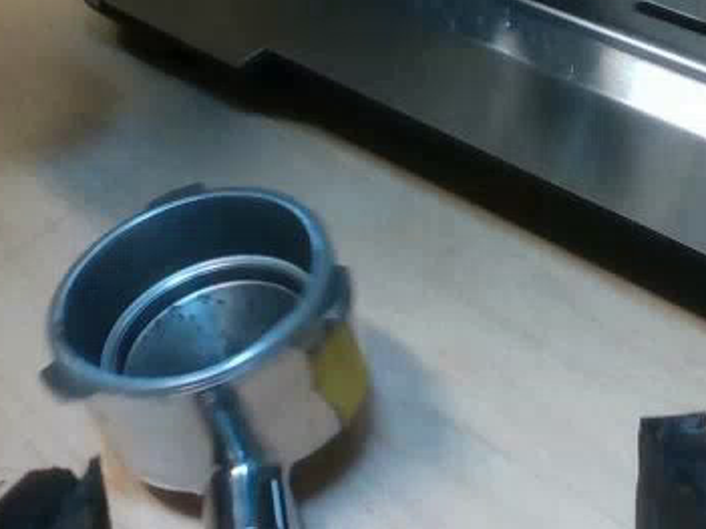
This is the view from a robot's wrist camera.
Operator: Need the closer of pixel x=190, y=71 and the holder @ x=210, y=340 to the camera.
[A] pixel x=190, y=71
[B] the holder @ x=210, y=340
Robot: [B]
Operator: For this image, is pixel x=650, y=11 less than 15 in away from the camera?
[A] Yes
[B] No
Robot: [A]
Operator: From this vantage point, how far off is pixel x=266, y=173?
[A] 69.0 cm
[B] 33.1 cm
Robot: [B]
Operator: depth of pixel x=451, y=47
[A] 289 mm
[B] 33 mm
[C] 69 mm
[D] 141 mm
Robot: [A]
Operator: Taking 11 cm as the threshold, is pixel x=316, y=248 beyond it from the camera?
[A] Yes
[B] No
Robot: [A]
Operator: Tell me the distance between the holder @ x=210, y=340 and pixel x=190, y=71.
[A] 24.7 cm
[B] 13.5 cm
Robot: [B]
